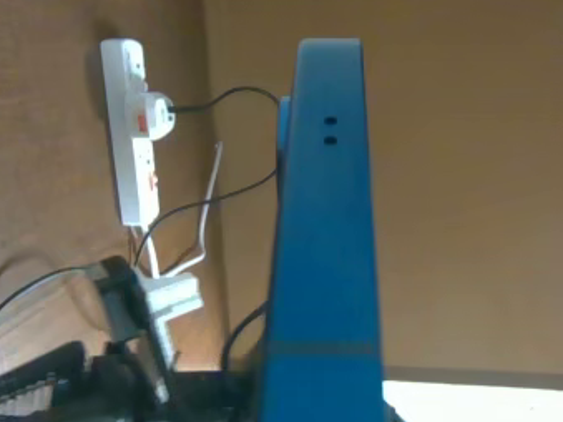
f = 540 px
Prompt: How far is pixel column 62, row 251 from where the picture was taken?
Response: I'd estimate 51.8 cm.

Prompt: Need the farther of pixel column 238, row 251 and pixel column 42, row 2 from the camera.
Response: Pixel column 238, row 251 is further.

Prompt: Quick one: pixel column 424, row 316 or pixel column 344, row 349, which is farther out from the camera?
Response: Pixel column 424, row 316 is deeper.

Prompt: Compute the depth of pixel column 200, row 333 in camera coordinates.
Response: Depth: 92.6 cm.

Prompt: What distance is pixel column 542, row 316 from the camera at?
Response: Roughly 96.5 cm.

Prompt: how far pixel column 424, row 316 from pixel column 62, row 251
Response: Somewhere around 70.5 cm.

